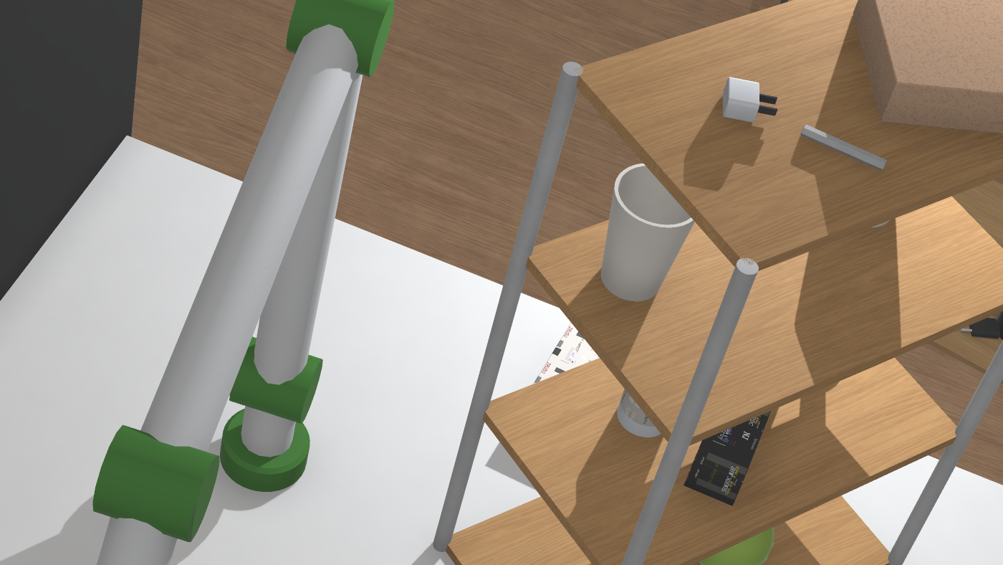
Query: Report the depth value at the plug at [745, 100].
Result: 1.59 m
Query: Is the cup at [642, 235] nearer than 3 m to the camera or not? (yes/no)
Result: yes
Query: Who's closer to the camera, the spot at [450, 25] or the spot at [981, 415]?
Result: the spot at [981, 415]
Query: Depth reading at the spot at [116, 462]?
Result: 1.46 m
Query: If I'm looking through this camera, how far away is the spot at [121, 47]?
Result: 2.20 m
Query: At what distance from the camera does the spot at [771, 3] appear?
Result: 3.93 m
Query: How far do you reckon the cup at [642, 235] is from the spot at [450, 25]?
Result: 2.10 m
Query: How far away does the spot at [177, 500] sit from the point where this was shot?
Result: 1.46 m
